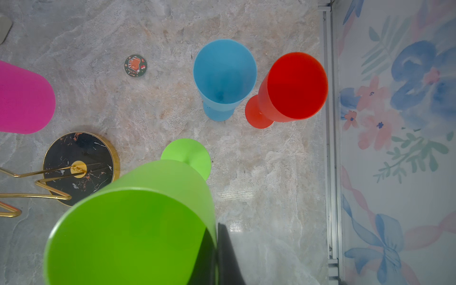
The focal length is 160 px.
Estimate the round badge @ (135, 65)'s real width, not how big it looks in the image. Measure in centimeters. About 5.0 cm across.
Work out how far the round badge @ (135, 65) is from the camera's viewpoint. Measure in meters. About 0.367 m from the camera.
